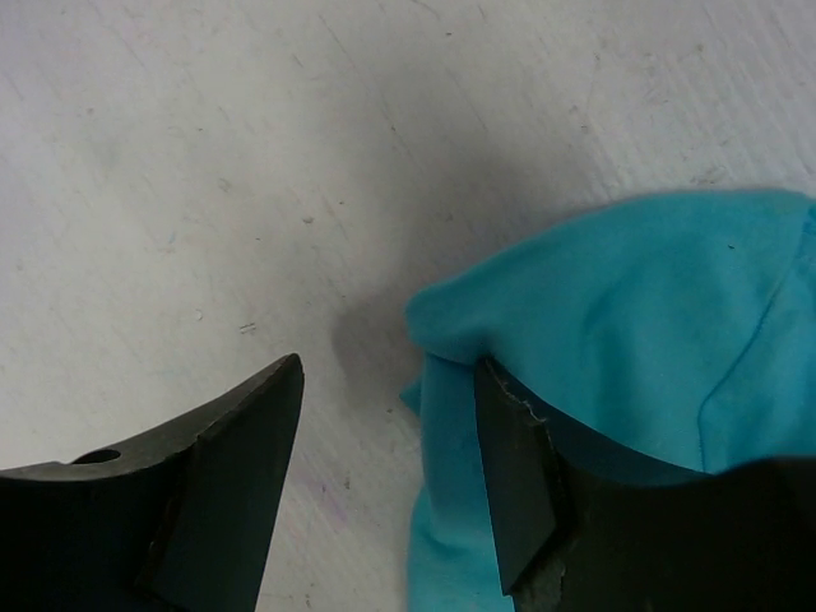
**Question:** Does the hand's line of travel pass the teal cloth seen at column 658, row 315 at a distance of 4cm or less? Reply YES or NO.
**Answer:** NO

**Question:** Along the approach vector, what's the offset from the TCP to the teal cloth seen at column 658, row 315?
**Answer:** 0.006m

